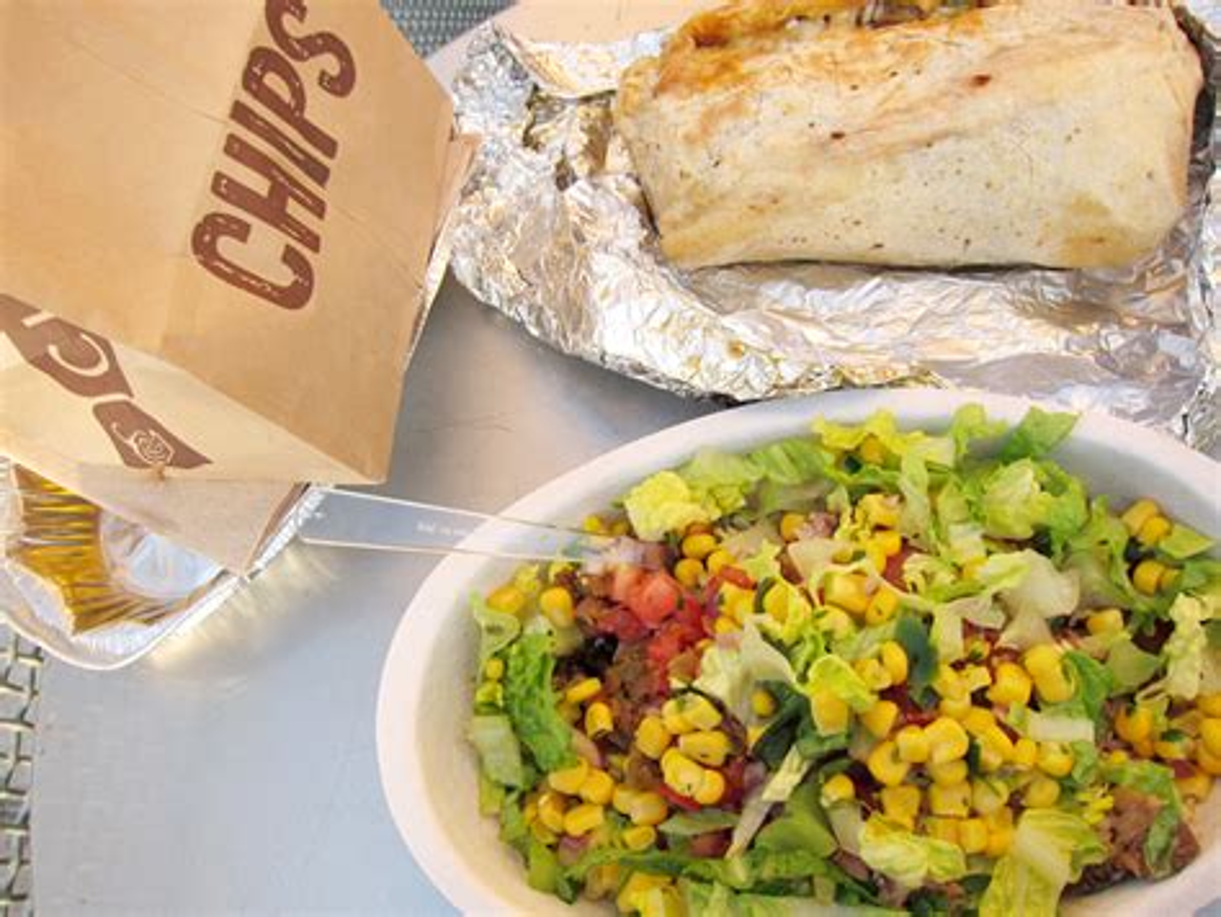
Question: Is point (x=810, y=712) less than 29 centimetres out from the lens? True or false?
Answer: false

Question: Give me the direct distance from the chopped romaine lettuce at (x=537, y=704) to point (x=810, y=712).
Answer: 7.2 centimetres

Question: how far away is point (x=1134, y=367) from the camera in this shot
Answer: 49.8 centimetres

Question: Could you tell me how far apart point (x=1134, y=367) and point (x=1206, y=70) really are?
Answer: 9.0 centimetres

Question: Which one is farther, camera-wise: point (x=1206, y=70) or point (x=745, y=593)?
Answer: point (x=1206, y=70)

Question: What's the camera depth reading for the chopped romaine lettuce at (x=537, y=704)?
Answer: 44.9 centimetres

